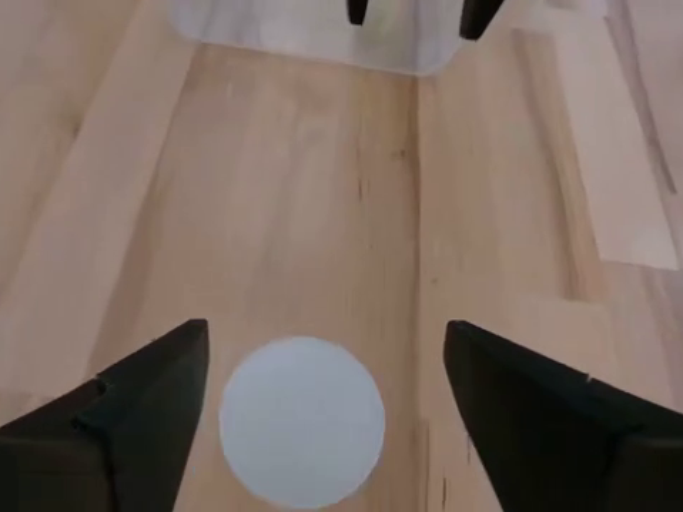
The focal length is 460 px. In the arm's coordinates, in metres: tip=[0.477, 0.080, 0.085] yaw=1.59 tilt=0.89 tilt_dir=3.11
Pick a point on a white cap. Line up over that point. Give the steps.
White cap: at (303, 418)
Where the gripper would land: (321, 369)
Error right in the image ≈ -0.005 m
Error up in the image ≈ -0.014 m
Image right, in the arm's axes = (cos(yaw), sin(yaw)) = (cos(1.59), sin(1.59)) = (-0.019, 1.000)
Image up, in the arm's axes = (-sin(yaw), cos(yaw)) = (-1.000, -0.019)
Move = error right × image right + error up × image up = -0.005 × (-0.019, 1.000) + (-0.014) × (-1.000, -0.019) = (0.014, -0.005) m
Target = tip + move = (0.477, 0.080) + (0.014, -0.005) = (0.491, 0.075) m
Distance to move = √(0.014² + (-0.005)²) = 0.015 m
Lined up already (within 0.02 m)? 0.015 < 0.02, so yes
